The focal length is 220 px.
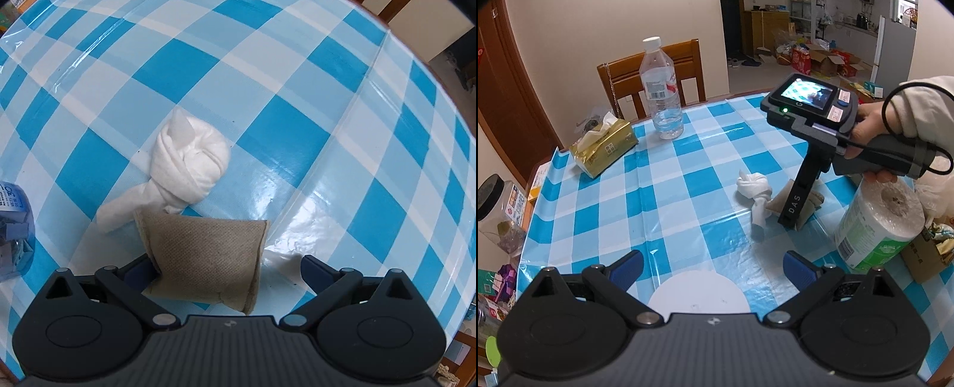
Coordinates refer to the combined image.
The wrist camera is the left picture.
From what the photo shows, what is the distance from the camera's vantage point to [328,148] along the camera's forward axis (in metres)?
0.156

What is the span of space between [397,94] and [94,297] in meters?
0.303

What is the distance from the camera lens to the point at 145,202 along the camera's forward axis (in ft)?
0.415

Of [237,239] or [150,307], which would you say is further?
[237,239]

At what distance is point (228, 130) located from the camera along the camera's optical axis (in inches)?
5.99

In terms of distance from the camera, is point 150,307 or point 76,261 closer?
point 150,307

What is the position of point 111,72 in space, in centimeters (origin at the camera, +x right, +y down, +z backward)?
(-10.7, -11.7, -14.9)

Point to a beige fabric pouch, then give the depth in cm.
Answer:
[205, 259], 12.4 cm

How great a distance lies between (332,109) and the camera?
0.158 meters

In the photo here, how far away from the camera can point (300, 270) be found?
142 mm

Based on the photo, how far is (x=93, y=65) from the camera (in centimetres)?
14.8

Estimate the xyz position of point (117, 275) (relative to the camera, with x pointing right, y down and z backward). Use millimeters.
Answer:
(-56, 35, -94)

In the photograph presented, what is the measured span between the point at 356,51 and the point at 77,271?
33.4cm

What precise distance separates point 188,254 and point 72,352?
0.089 m

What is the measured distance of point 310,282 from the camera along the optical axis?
129mm

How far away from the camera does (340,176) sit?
0.156 metres

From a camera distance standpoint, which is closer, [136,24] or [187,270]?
[187,270]

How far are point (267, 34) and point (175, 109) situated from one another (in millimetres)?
116

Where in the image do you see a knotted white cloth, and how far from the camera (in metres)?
[187, 167], 0.121 metres
